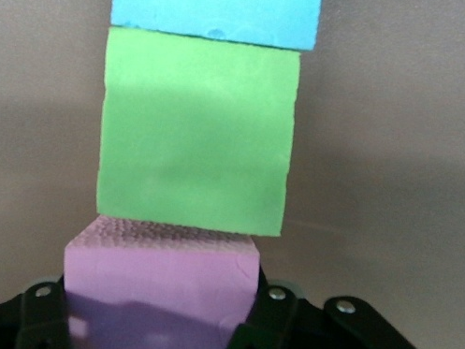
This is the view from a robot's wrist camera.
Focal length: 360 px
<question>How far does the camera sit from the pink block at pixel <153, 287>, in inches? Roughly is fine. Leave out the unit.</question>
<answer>4</answer>
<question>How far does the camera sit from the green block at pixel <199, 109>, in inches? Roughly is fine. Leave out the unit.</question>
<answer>4</answer>
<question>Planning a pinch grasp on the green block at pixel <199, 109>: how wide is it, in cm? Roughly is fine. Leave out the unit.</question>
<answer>6</answer>
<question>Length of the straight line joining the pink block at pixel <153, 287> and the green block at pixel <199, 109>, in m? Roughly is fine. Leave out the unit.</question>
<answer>0.05</answer>
